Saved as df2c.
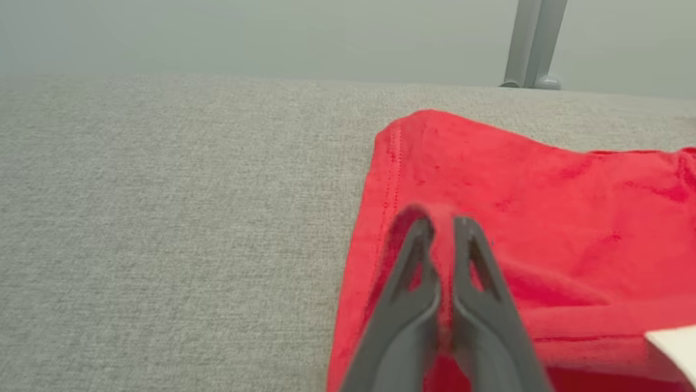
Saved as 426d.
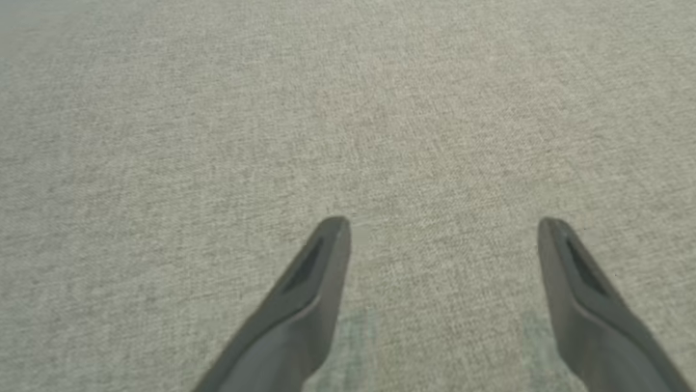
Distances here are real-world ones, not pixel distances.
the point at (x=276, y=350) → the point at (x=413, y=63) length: 15.6 cm
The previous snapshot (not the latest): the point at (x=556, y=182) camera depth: 23.3 cm
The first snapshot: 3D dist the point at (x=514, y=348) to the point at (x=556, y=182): 18.7 cm
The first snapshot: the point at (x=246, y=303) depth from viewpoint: 19.1 cm
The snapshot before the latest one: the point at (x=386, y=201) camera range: 22.5 cm
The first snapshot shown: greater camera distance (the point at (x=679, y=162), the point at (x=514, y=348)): The point at (x=679, y=162)
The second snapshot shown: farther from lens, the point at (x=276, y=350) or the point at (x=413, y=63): The point at (x=413, y=63)
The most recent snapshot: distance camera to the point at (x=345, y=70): 20.3 cm
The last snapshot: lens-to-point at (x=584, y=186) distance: 14.2 cm
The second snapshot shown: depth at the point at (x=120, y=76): 21.8 cm
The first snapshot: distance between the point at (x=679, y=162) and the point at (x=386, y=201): 16.7 cm
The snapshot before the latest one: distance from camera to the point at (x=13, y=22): 66.0 cm
